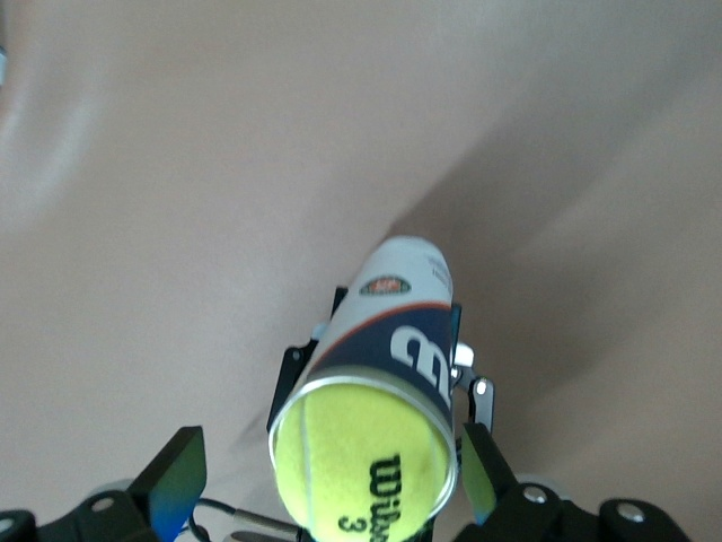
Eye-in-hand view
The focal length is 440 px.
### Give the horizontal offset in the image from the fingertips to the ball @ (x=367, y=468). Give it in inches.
0.5 inches right

